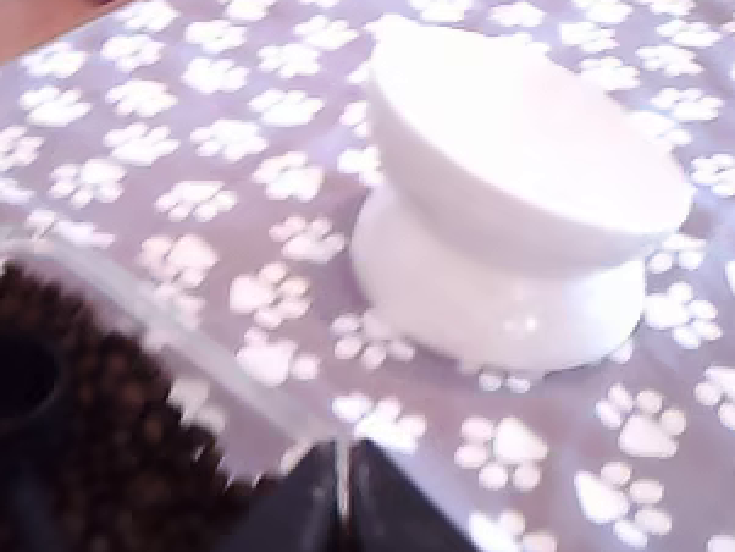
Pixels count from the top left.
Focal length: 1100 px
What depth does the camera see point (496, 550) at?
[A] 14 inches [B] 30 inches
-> [A] 14 inches
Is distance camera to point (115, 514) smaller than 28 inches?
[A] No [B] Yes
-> [B] Yes
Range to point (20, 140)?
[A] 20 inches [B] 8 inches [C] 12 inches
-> [A] 20 inches
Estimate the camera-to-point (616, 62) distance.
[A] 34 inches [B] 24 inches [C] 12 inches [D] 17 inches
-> [B] 24 inches
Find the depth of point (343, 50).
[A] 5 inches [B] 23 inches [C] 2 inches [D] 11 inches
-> [B] 23 inches
